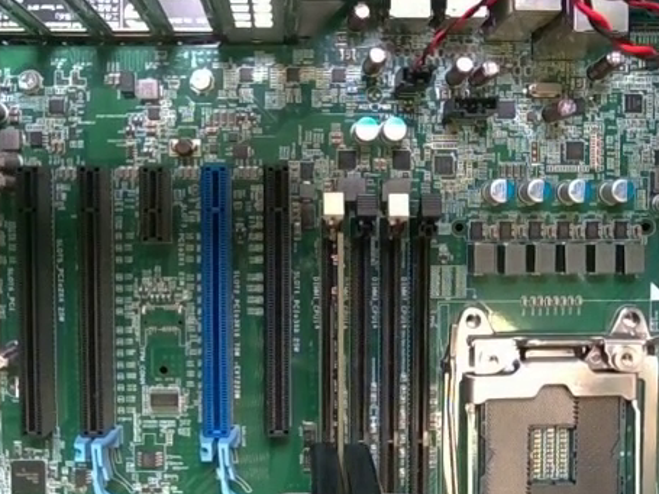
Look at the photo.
estimated 3D distance, the processor socket at (556, 436) to pixel (154, 472): 5.6 in
the processor socket at (556, 436) z-depth: 8.0 in
measured depth of pixel (593, 99): 8.0 in
pixel (422, 338) camera range: 7.9 in
